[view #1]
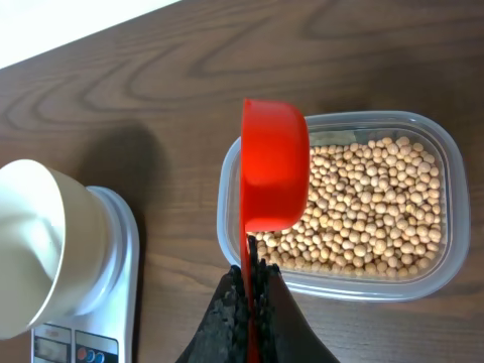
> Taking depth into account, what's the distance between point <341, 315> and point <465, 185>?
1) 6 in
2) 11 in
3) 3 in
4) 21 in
1) 6 in
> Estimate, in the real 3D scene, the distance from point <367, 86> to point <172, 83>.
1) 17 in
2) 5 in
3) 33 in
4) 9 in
4) 9 in
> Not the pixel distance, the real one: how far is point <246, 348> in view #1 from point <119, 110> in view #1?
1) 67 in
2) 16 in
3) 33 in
2) 16 in
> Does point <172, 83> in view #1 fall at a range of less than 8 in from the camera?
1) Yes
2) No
2) No
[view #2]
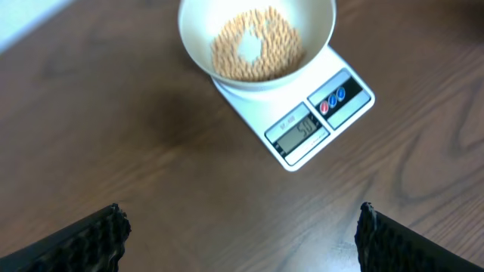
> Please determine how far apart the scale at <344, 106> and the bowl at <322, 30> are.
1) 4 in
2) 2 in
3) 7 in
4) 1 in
1) 4 in
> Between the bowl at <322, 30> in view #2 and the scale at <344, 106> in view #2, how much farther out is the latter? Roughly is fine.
2 in
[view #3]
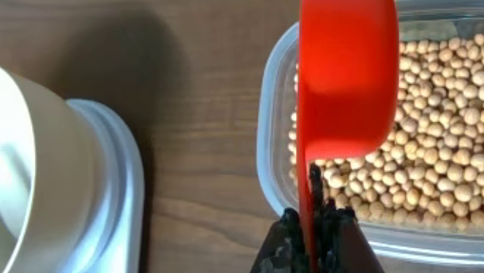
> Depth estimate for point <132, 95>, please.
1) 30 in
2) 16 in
2) 16 in
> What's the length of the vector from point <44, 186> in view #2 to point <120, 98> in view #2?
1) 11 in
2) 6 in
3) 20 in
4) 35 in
2) 6 in
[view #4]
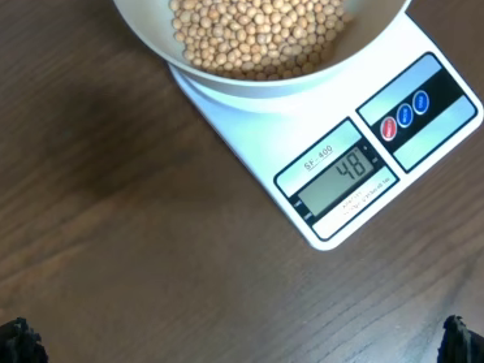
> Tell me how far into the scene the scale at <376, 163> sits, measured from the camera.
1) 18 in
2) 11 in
2) 11 in
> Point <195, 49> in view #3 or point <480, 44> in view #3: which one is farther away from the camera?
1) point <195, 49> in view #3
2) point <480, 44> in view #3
1) point <195, 49> in view #3
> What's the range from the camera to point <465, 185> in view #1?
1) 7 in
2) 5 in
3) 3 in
1) 7 in
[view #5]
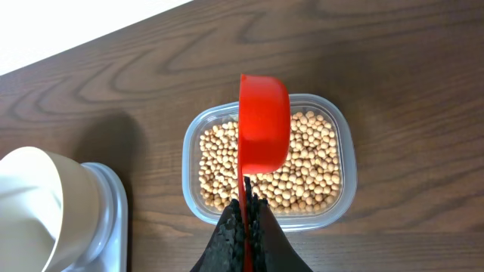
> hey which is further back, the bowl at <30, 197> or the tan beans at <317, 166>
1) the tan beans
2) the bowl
2) the bowl
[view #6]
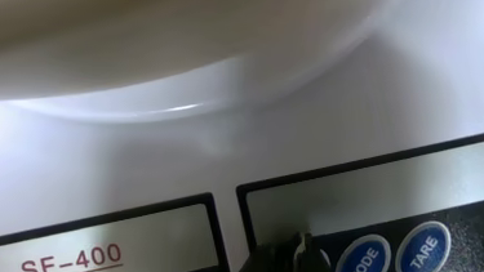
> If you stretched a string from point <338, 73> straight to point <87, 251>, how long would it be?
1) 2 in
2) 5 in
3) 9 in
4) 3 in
4) 3 in
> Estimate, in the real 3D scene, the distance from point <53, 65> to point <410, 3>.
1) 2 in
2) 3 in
2) 3 in
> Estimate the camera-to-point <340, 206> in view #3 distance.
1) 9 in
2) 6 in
1) 9 in
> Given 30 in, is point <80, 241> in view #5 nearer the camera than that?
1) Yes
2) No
1) Yes
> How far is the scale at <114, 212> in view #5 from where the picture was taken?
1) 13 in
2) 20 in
1) 13 in
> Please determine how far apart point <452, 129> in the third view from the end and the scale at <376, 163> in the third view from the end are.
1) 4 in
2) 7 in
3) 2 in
3) 2 in
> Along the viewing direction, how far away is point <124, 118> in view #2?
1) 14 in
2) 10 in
1) 14 in
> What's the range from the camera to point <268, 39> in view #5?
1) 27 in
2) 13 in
2) 13 in
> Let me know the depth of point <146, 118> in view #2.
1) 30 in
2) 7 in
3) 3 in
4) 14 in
4) 14 in
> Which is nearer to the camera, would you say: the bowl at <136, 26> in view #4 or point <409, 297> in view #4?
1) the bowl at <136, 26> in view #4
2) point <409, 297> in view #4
1) the bowl at <136, 26> in view #4
